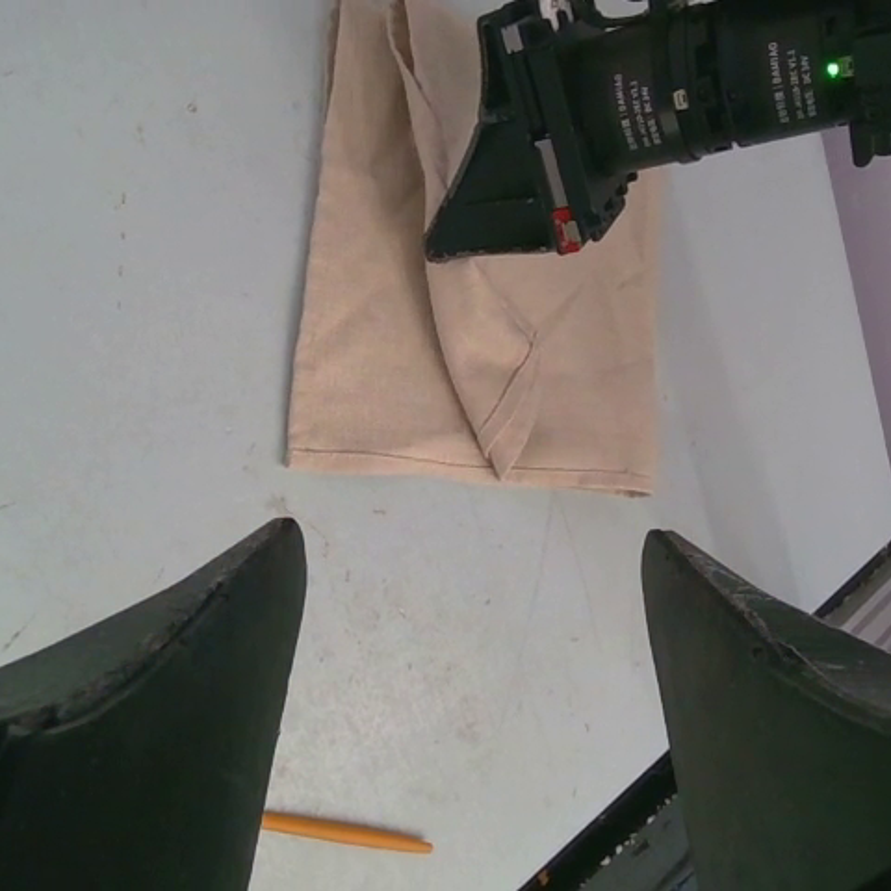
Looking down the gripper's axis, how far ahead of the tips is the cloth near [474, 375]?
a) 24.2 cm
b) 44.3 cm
a
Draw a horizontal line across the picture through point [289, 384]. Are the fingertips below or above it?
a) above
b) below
b
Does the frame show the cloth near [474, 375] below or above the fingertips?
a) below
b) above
b
